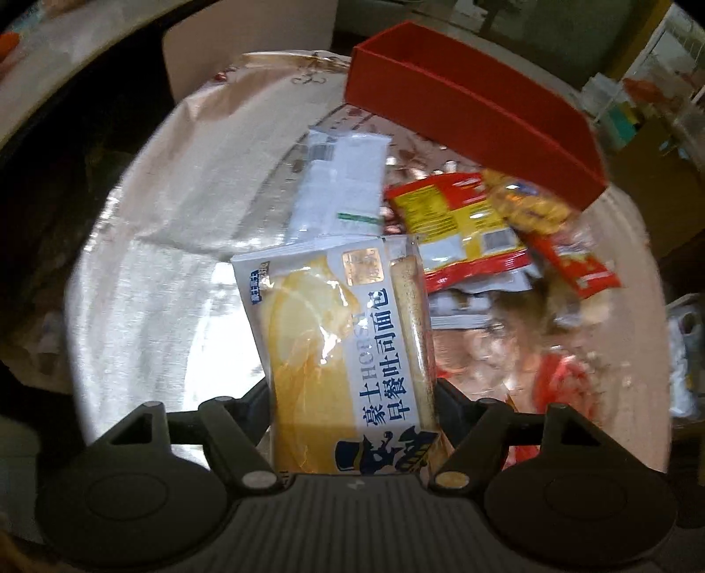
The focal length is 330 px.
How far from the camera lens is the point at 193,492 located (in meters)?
0.052

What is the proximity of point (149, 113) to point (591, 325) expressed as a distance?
1.458 feet

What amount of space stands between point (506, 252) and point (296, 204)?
0.146 m

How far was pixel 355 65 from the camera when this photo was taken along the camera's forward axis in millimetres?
247

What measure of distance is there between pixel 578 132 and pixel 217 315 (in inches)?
18.43

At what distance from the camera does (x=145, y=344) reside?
183 millimetres

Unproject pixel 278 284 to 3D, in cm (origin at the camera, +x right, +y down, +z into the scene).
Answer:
(-3.3, -0.9, 14.0)

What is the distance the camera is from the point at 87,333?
17.1 cm

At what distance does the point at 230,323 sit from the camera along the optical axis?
19.9 centimetres

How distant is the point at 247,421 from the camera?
0.339ft

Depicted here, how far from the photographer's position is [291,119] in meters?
0.274

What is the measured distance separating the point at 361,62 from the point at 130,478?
330mm

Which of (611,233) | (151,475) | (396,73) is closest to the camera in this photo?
(151,475)

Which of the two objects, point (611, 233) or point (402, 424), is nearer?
point (402, 424)

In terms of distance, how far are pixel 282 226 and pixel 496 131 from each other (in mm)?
212

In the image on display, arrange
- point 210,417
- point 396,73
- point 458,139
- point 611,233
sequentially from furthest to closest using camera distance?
1. point 611,233
2. point 458,139
3. point 396,73
4. point 210,417

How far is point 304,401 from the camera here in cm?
13.0

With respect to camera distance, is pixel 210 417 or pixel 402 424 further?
pixel 402 424

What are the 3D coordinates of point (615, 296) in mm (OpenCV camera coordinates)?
(288, -11, 278)

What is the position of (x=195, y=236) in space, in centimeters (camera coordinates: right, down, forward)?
(-11.5, -5.1, 21.4)

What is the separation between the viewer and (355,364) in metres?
0.133

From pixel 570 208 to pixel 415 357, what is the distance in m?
0.200

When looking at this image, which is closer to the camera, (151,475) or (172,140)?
(151,475)
